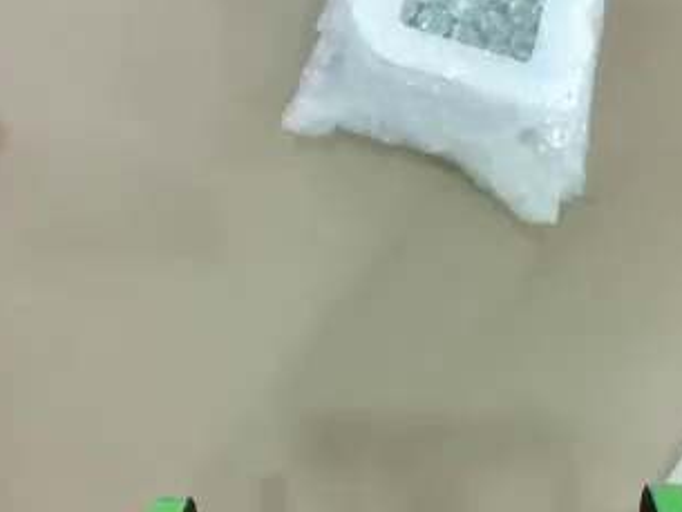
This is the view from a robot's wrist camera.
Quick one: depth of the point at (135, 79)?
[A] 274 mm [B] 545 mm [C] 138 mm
A
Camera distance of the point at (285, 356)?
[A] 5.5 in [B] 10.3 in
B
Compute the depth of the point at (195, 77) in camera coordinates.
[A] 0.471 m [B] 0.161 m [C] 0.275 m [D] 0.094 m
C
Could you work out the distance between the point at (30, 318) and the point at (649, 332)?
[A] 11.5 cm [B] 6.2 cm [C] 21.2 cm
C
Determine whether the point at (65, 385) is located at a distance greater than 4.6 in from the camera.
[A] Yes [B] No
A
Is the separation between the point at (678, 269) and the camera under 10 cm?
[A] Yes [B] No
B
